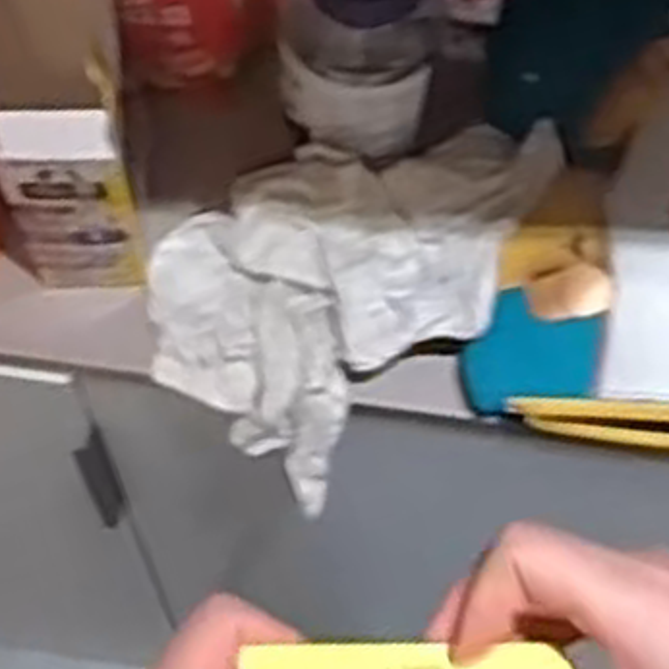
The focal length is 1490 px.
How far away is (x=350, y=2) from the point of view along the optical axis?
22.21 inches

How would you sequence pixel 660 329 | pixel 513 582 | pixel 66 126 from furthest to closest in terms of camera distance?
pixel 660 329 → pixel 66 126 → pixel 513 582

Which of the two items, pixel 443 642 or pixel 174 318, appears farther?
pixel 174 318

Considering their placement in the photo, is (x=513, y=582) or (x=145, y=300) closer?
(x=513, y=582)

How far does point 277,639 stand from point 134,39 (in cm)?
29.1

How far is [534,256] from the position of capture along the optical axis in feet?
1.998

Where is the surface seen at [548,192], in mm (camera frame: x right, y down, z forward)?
(89, -59, 625)

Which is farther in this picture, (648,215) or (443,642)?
(648,215)

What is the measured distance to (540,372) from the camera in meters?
0.604

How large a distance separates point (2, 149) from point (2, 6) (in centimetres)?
8.9

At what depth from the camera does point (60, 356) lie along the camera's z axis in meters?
0.635

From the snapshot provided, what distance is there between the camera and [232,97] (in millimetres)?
648

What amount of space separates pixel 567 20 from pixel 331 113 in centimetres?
12.8

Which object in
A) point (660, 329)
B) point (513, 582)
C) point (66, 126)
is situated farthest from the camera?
point (660, 329)

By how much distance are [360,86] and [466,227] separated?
0.076 meters

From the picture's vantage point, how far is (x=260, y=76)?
0.647 meters

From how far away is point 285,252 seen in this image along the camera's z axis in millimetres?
629

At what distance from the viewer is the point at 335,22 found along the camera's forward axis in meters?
0.584

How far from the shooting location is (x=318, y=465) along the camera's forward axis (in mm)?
632

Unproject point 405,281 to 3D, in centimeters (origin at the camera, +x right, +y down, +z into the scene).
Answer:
(2.9, -2.2, 61.1)

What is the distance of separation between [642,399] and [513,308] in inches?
2.44

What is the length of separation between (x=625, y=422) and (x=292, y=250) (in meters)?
0.153

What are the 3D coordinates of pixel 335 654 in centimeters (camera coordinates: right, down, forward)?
(0.0, 9.3, 43.5)
